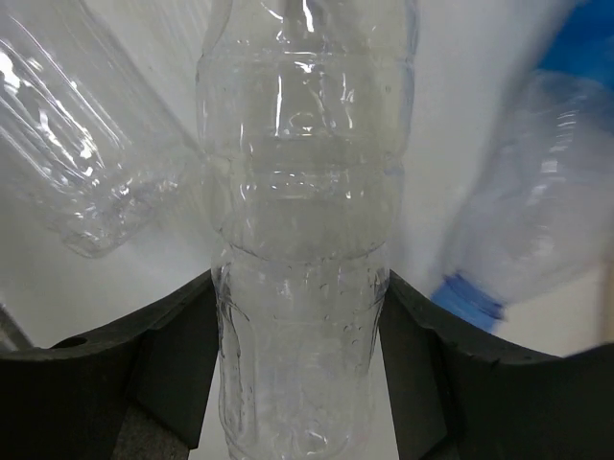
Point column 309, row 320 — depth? 197 mm
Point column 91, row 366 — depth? 60 mm
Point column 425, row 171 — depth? 191 mm
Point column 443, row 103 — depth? 179 mm
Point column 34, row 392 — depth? 50 mm
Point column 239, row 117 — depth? 181 mm
